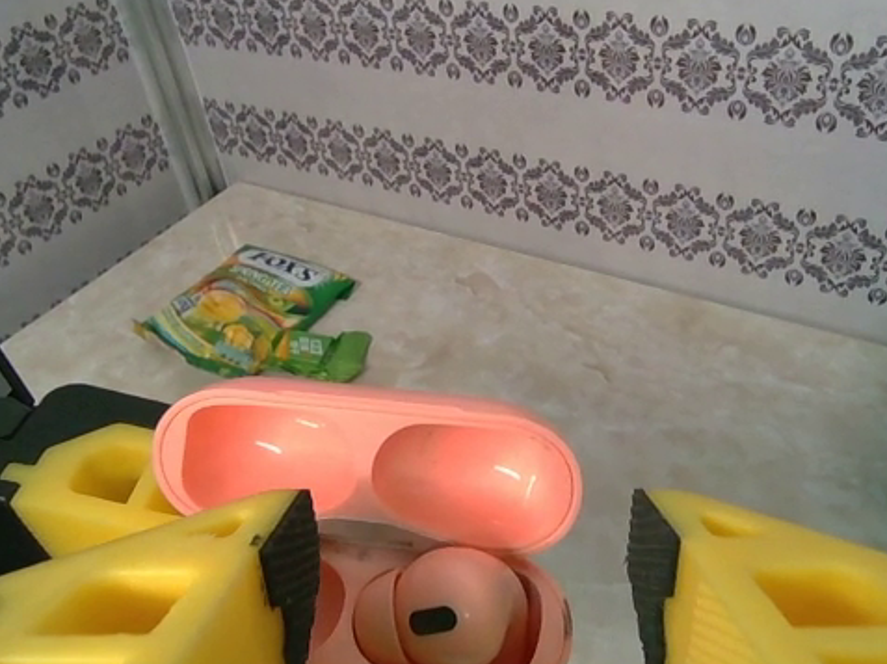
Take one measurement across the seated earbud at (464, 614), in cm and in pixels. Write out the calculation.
Real size: about 2.3 cm
Edges: (358, 603), (526, 621)
Size in the image = sqrt((526 - 358)^2 + (621 - 603)^2) = 169 px
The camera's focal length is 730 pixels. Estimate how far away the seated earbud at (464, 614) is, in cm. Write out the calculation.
Depth = focal length * real size / size in the image = 730 * 2.3 / 169 = 9.9 cm
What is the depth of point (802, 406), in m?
0.52
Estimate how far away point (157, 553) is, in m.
0.07
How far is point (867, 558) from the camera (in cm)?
6.9
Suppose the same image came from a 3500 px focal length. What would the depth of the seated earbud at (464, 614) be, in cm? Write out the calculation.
Depth = focal length * real size / size in the image = 3500 * 2.3 / 169 = 47.6 cm
